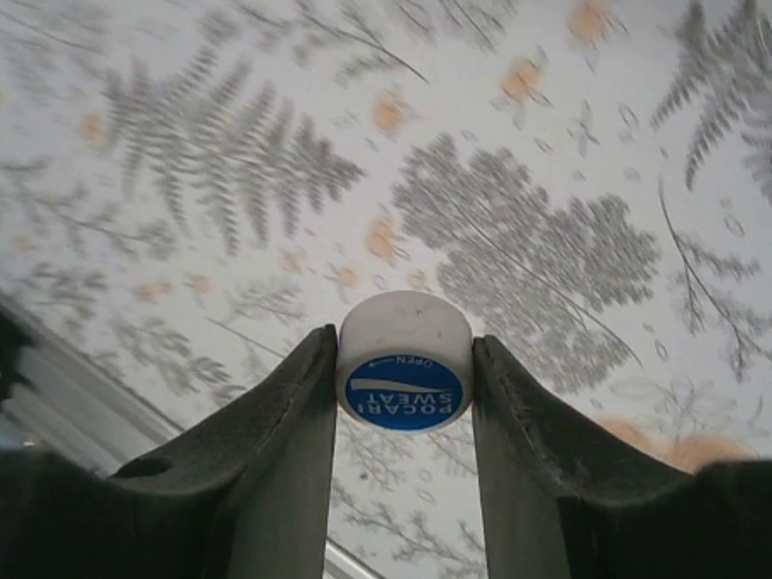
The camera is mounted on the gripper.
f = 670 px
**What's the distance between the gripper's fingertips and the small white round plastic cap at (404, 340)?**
Approximately 0.018 m.

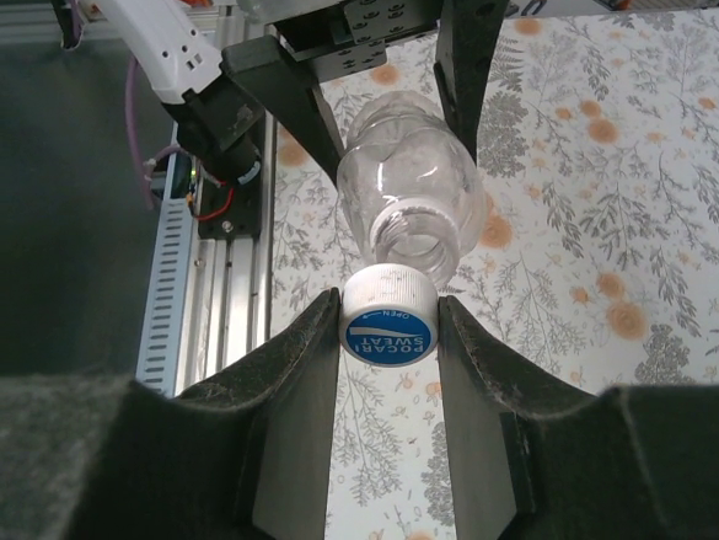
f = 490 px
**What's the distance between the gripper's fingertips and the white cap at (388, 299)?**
Approximately 0.019 m.

